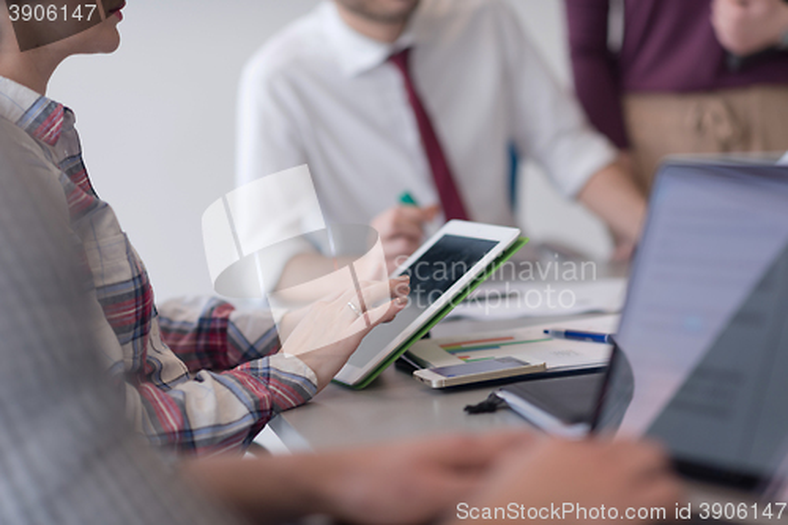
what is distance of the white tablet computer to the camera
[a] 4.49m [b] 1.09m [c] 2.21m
[b] 1.09m
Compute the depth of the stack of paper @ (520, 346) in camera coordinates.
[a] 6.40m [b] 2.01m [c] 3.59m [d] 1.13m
[d] 1.13m
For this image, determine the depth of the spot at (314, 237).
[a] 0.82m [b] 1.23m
[b] 1.23m
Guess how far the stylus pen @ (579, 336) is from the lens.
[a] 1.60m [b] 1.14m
[b] 1.14m
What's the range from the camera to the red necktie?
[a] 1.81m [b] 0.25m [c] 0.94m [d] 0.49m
[a] 1.81m
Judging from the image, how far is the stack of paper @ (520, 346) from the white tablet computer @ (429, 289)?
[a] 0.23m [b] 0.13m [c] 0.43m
[b] 0.13m
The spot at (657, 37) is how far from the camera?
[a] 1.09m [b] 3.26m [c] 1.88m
[c] 1.88m
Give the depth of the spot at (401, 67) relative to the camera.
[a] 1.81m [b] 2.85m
[a] 1.81m
